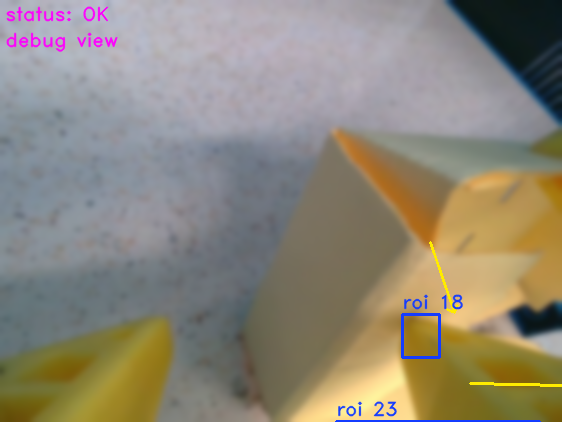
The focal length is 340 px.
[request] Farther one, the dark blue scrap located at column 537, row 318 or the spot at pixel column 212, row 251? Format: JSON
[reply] {"estimate": "dark blue scrap located at column 537, row 318"}
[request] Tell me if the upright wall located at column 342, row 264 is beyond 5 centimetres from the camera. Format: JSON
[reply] {"estimate": true}
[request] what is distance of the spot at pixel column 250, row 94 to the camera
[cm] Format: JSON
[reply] {"estimate_cm": 24.0}
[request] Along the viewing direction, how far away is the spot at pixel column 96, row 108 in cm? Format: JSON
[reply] {"estimate_cm": 17.8}
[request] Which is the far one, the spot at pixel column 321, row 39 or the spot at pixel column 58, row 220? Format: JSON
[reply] {"estimate": "spot at pixel column 321, row 39"}
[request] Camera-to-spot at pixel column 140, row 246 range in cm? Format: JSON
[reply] {"estimate_cm": 15.2}
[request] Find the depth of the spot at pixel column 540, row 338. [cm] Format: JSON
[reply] {"estimate_cm": 24.3}
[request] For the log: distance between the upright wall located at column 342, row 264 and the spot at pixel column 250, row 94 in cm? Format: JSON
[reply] {"estimate_cm": 18.1}
